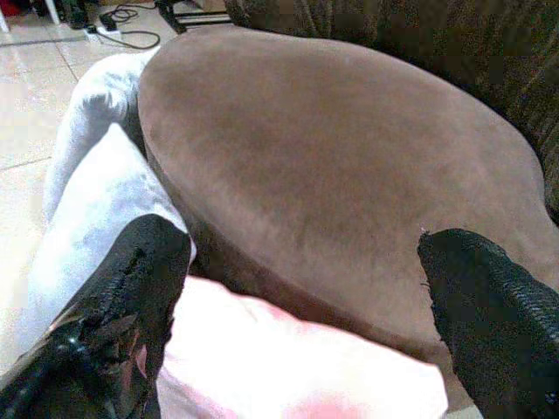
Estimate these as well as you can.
Operator: Report the depth value at the surface at (462, 88). Use a full sentence.
Robot: Along the camera's viewing axis, the surface at (462, 88) is 60.5 centimetres out.
Operator: Report the depth value at the surface at (471, 15). Use a full sentence.
Robot: Along the camera's viewing axis, the surface at (471, 15) is 56.5 centimetres out.
Operator: Report the depth value at the surface at (268, 113). Use a full sentence.
Robot: Along the camera's viewing axis, the surface at (268, 113) is 42.5 centimetres out.
